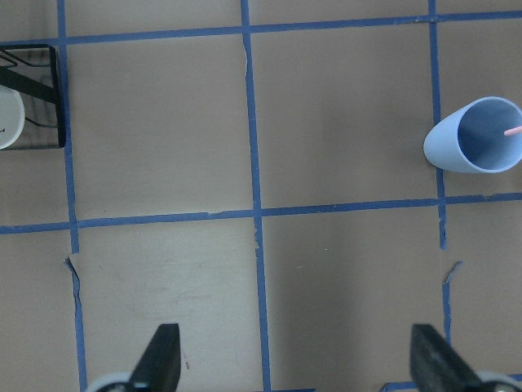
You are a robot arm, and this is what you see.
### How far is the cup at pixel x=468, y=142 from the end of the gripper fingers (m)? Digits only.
0.423

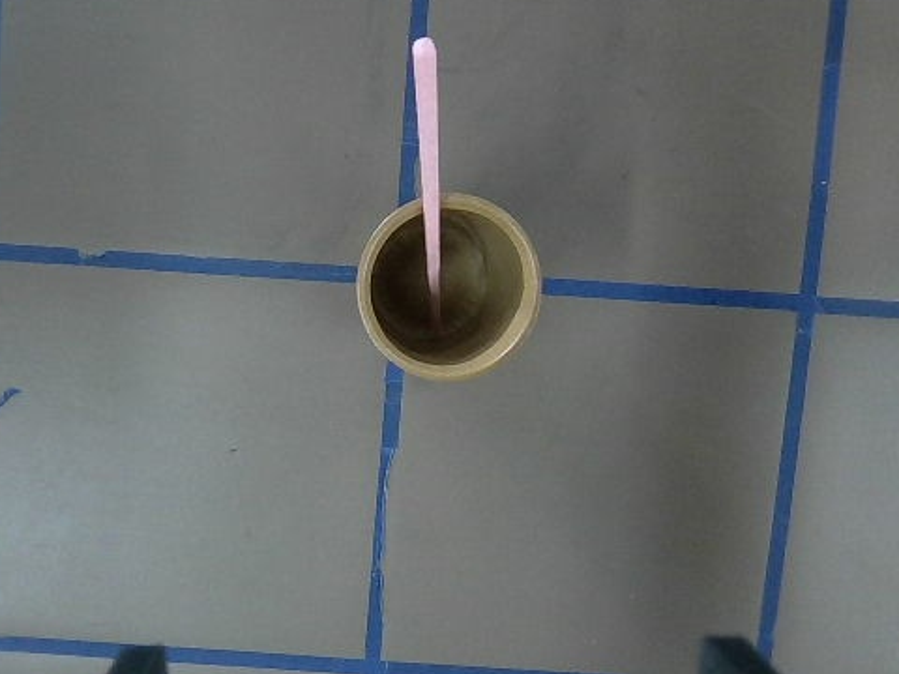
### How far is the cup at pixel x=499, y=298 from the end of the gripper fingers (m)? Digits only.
0.303

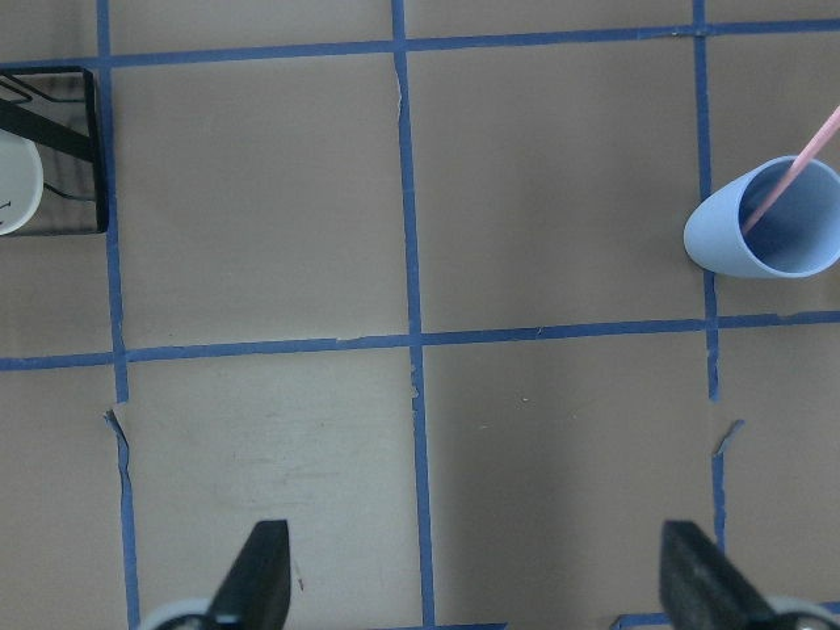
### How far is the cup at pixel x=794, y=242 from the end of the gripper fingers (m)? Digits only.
0.392

